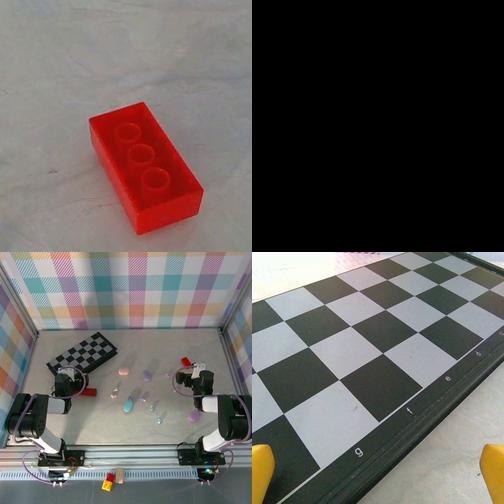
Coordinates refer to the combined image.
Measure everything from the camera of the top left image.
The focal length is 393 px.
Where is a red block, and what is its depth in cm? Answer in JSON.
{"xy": [145, 167], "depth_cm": 18.1}
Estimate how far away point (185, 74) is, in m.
0.26
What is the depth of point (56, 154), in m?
0.22
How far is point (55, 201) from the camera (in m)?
0.20
